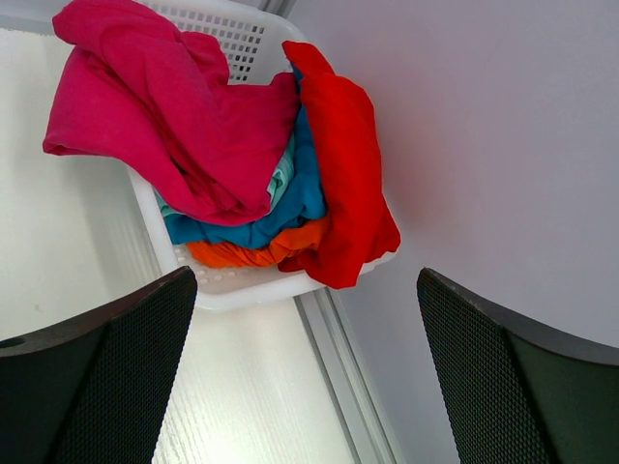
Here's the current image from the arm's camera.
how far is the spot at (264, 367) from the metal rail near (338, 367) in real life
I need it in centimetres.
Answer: 9.8 cm.
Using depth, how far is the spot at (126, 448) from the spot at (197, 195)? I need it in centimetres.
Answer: 24.2 cm.
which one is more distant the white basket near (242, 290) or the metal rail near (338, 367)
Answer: The metal rail.
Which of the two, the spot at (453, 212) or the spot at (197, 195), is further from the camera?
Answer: The spot at (453, 212).
